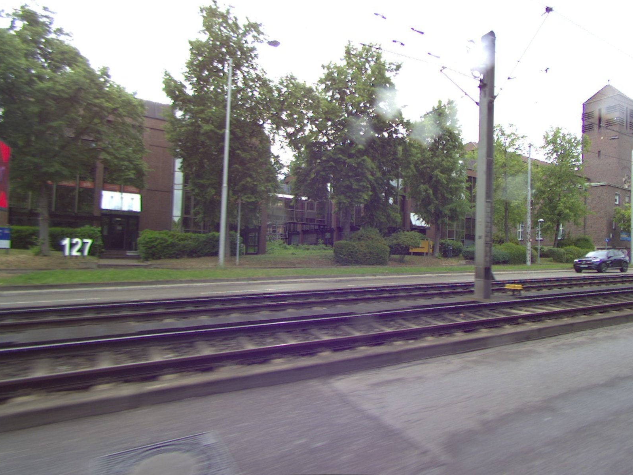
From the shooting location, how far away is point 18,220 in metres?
30.0

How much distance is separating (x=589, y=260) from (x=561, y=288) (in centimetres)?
1909

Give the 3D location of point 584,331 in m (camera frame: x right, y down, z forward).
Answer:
(4.63, 1.56, 6.52)

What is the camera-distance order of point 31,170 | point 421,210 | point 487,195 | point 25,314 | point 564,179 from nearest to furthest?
point 25,314 < point 487,195 < point 31,170 < point 421,210 < point 564,179

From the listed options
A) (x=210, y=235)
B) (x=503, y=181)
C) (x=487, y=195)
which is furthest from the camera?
(x=503, y=181)

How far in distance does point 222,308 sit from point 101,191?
23906 millimetres

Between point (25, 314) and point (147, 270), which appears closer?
point (25, 314)

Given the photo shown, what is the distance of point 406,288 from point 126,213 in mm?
24225

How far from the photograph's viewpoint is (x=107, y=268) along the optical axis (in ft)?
56.5

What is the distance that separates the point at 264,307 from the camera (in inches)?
343

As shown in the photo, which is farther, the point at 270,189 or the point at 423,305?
the point at 270,189

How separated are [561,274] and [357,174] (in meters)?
13.2

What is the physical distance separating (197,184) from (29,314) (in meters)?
16.4

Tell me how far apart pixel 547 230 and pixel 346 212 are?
106ft

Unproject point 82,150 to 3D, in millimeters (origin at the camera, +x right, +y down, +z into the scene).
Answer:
(-12149, -4358, 20872)

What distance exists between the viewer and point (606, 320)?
744 cm

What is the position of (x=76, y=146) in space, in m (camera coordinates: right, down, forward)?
(-12.39, -4.51, 20.73)

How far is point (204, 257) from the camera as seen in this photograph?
23712mm

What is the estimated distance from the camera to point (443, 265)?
2542 centimetres

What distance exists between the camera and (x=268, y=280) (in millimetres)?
18364

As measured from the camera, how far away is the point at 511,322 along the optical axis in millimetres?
7047

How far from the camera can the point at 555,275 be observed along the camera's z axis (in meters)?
16.7

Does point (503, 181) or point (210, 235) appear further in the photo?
point (503, 181)
